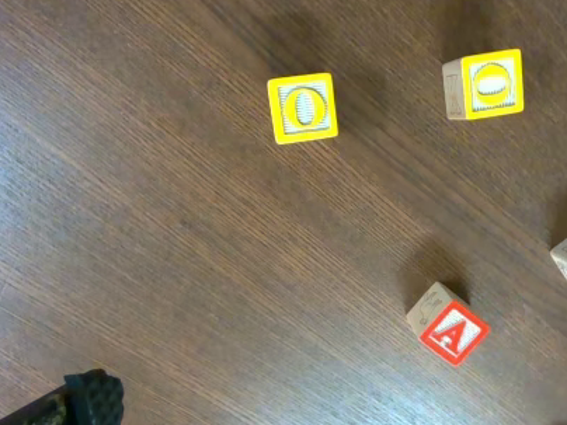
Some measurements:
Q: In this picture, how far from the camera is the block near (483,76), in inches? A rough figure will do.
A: 9 in.
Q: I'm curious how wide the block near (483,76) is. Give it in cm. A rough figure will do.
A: 4 cm.
